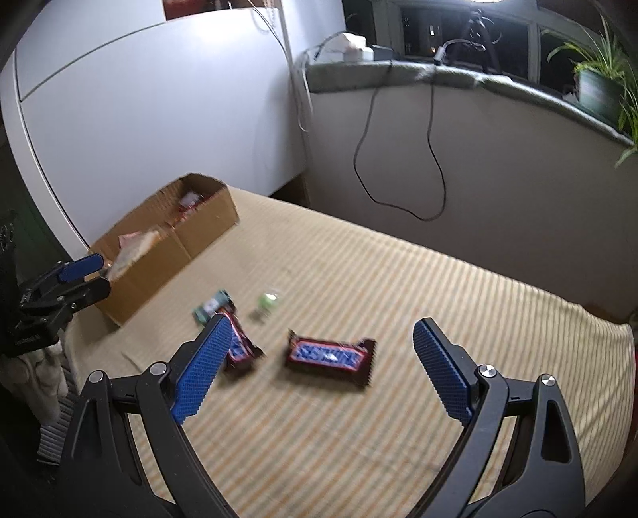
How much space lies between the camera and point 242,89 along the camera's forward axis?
0.456m

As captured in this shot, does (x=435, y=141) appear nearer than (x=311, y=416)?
No

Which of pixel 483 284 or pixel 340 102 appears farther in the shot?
pixel 340 102

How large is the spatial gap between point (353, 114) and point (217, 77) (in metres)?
0.323

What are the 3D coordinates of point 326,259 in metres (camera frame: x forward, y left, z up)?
(0.284, -0.007, -0.010)

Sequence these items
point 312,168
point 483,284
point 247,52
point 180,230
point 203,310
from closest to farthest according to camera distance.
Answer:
point 483,284
point 203,310
point 180,230
point 247,52
point 312,168

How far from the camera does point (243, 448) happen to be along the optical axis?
0.478 feet

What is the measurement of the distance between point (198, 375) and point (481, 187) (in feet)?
1.871

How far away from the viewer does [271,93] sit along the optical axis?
0.523m

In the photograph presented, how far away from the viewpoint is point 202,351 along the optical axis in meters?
0.080

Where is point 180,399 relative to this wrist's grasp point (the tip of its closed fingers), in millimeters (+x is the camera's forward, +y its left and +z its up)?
(-71, 45, -10)

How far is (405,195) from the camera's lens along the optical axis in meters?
0.573

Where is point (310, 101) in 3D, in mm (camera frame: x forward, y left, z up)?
(555, 25, 389)

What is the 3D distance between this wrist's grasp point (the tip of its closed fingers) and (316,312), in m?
0.111

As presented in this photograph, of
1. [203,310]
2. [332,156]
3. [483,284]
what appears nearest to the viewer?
[483,284]

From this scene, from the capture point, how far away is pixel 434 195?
53.3 centimetres

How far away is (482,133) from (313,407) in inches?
20.51

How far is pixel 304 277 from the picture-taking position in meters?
0.271

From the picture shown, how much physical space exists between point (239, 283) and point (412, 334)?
0.645ft

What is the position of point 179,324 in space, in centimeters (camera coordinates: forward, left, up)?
(24.3, 16.4, -8.6)

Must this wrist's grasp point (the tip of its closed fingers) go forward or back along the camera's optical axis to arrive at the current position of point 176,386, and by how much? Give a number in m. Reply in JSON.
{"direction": "back", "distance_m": 0.069}

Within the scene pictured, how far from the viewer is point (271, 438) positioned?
154 millimetres

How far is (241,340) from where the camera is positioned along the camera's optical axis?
20.8cm

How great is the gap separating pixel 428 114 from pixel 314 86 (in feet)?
0.959

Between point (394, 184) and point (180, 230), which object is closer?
point (180, 230)

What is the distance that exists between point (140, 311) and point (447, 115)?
621 millimetres

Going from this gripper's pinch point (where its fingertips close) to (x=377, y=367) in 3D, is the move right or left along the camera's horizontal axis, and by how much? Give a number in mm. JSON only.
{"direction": "right", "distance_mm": 47}
